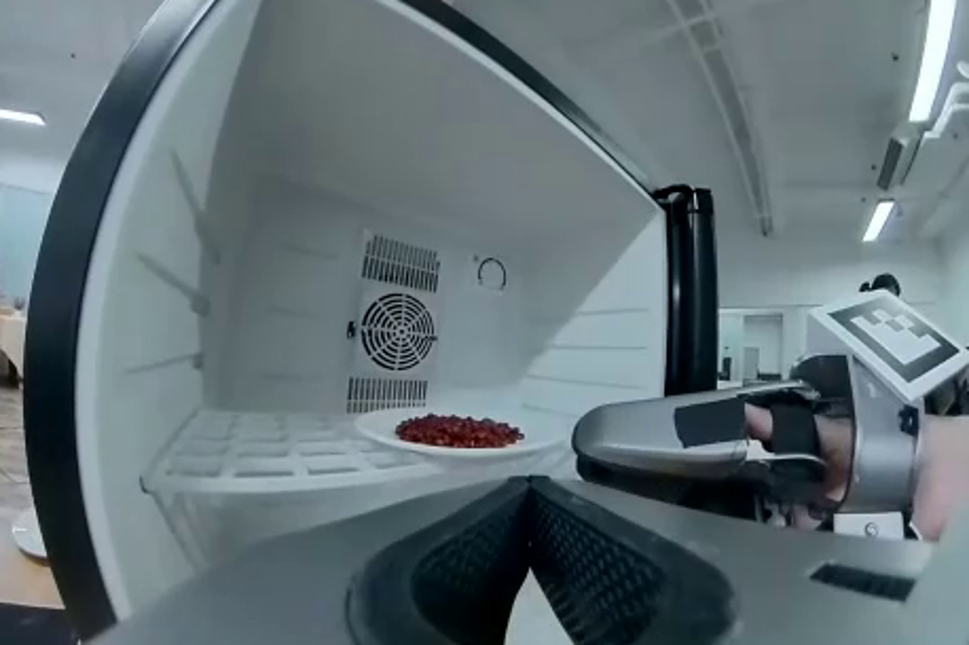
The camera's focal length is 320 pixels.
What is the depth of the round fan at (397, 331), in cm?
34.1
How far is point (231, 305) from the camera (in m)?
0.215
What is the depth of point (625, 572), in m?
0.063
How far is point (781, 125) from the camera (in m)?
2.291
